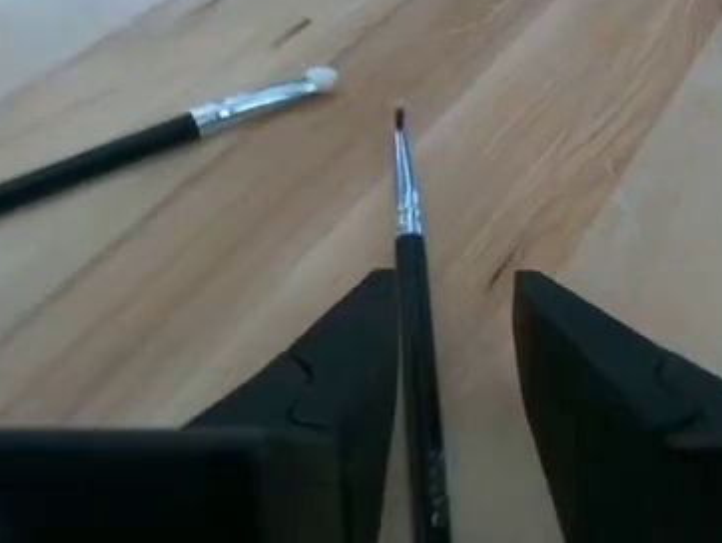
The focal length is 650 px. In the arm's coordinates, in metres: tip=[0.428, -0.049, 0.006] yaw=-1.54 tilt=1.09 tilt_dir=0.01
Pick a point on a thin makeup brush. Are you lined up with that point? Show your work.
Thin makeup brush: pixel (411, 252)
Going straight down, the gripper lands at: (450, 355)
Offset right in the picture: about -0.007 m
Offset up in the picture: about 0.021 m
Picture right, in the arm's axes = (cos(yaw), sin(yaw)) = (cos(-1.54), sin(-1.54)) = (0.031, -1.000)
Picture up, in the arm's axes = (-sin(yaw), cos(yaw)) = (1.000, 0.031)
Move = offset right * picture right + offset up * picture up = -0.007 * (0.031, -1.000) + 0.021 * (1.000, 0.031) = (0.021, 0.008) m
Goal = tip + move = (0.428, -0.049) + (0.021, 0.008) = (0.449, -0.041) m
Distance to move = sqrt(0.021^2 + 0.008^2) = 0.022 m
Lined up (within 0.02 m)? 0.022 >= 0.02, so no
